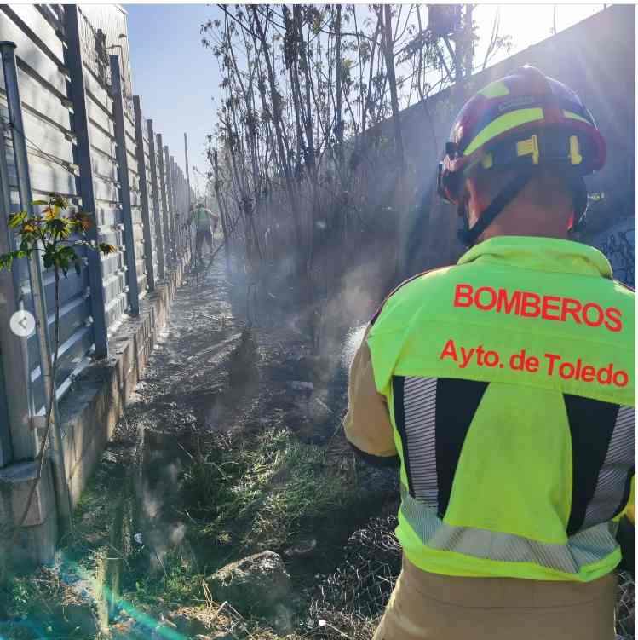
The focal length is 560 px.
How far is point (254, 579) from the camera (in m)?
2.56
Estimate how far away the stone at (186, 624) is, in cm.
225.8
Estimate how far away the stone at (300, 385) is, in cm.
519.3
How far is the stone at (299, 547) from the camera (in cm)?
299.8
